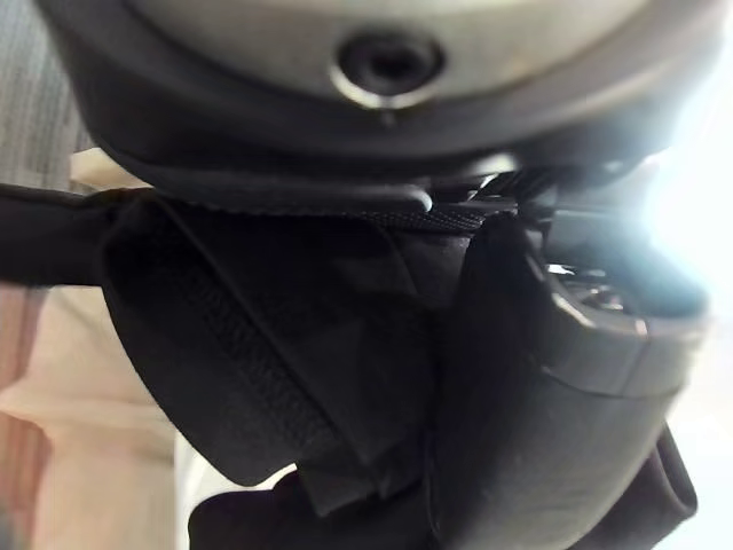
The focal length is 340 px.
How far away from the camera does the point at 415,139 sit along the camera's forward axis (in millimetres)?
50

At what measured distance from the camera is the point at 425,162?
53 mm

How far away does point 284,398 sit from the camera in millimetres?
77

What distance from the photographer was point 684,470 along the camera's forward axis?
8.4 cm

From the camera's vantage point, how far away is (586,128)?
0.158 feet

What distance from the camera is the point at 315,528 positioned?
0.09m

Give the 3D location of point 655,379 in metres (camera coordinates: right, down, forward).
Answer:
(0.038, 0.012, 0.048)

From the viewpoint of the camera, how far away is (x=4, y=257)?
0.249 ft

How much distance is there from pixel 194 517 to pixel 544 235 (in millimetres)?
120

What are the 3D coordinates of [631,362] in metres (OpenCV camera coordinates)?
(0.033, 0.009, 0.046)

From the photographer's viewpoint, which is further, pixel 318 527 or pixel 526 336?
pixel 318 527

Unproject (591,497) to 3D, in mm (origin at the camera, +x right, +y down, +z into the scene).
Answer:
(37, 36, 61)

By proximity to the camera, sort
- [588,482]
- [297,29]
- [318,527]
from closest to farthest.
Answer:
[297,29], [588,482], [318,527]

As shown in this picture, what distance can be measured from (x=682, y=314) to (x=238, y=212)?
0.249 feet

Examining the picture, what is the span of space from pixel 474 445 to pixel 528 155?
51mm

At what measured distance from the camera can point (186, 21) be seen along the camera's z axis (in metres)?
0.04

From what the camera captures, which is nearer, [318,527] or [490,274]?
[490,274]

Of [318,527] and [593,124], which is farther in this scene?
[318,527]

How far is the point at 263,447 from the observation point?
0.08m

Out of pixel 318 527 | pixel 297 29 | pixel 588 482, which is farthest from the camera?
pixel 318 527

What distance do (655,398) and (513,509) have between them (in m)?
0.03

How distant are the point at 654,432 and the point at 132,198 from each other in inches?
4.20

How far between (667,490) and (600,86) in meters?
0.09
